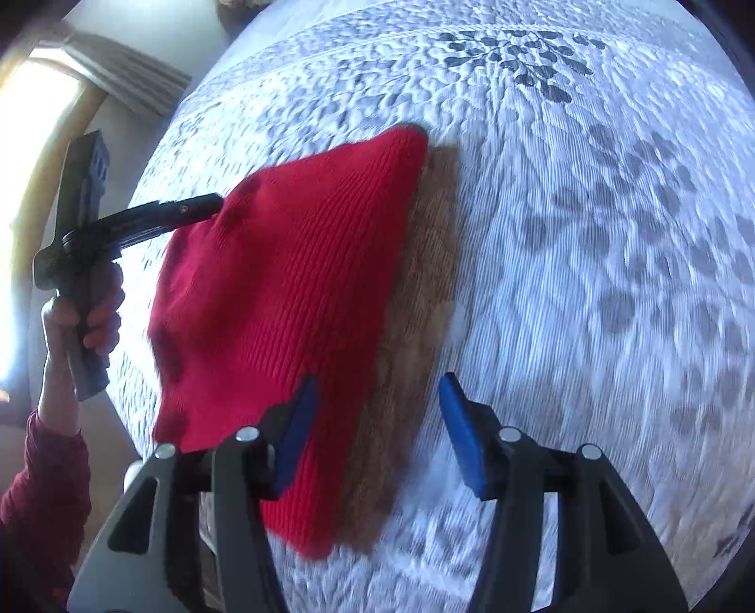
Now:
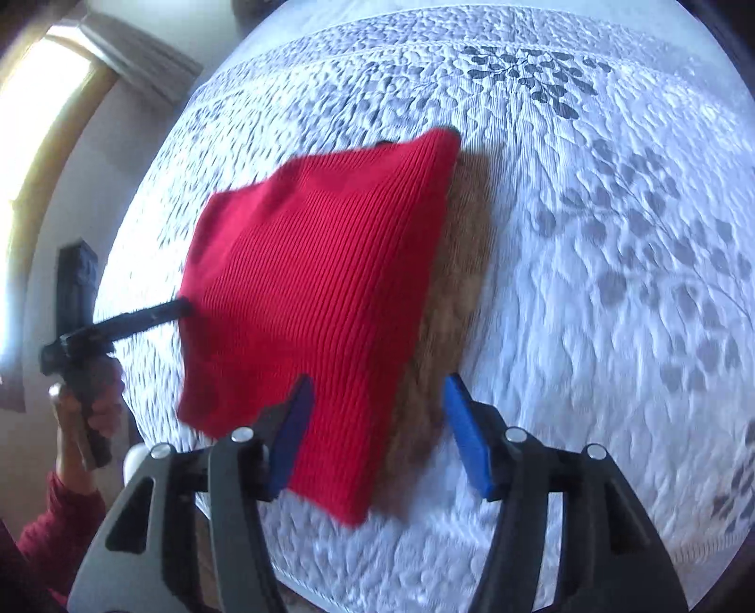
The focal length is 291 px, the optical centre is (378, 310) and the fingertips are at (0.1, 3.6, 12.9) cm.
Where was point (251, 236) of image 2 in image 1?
[217, 255]
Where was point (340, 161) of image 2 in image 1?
[303, 170]
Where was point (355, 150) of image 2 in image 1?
[317, 157]
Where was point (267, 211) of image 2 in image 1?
[231, 229]
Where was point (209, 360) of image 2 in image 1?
[180, 387]
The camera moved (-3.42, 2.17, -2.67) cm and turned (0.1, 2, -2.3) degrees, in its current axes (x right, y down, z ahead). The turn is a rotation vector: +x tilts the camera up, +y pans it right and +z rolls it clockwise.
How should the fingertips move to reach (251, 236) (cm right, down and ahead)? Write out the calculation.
In image 1: (217, 255)
Lens distortion: too large to triangulate
Estimated depth ≈ 23.0 cm
Right of the camera ≈ -11.0 cm
Down from the camera ≈ -6.4 cm
From the fingertips = (right, down, depth) - fingertips = (-11.0, -6.4, 23.0) - (0.1, 3.6, 12.9) = (-11.1, -10.0, 10.1) cm
Between the fingers? no
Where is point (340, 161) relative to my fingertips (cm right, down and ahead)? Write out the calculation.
In image 1: (303, 170)
Lens distortion: too large to triangulate
Estimated depth ≈ 24.0 cm
Right of the camera ≈ -3.5 cm
Down from the camera ≈ -13.7 cm
From the fingertips = (right, down, depth) - fingertips = (-3.5, -13.7, 24.0) - (0.1, 3.6, 12.9) = (-3.6, -17.3, 11.1) cm
Between the fingers? no
